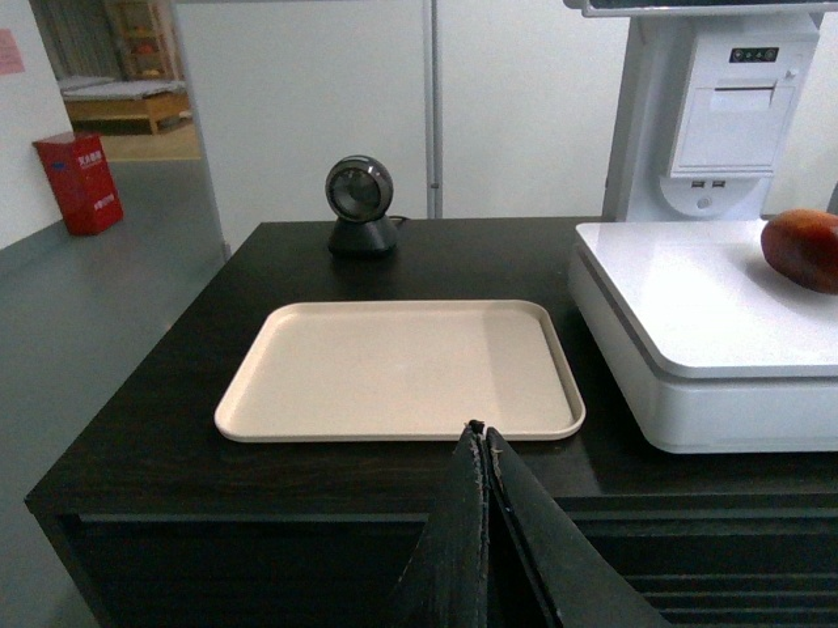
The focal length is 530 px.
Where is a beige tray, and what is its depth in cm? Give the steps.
Location: (380, 369)
Opposite edges: (237, 372), (568, 369)
Span in the image = √((568 - 237)² + (372 - 369)²) = 331 px
True span ≈ 30.1 cm
Distance from the camera = focal length · true span / span in the image = 530 · 30.1 / 331 = 48.2 cm
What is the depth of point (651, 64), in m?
0.580
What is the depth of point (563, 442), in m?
0.408
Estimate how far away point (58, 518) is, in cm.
38.4
